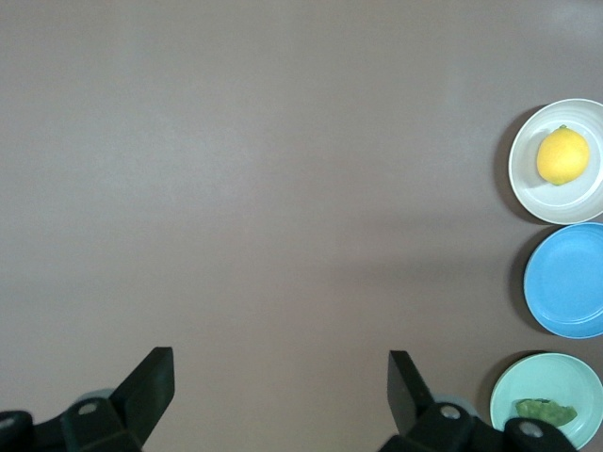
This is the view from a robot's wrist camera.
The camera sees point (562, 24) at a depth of 22.6 inches.
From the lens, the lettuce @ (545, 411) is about 24.8 inches away.
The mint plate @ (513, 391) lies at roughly 25.0 inches from the camera.
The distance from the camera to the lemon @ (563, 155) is 21.1 inches.
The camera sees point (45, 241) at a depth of 23.7 inches.
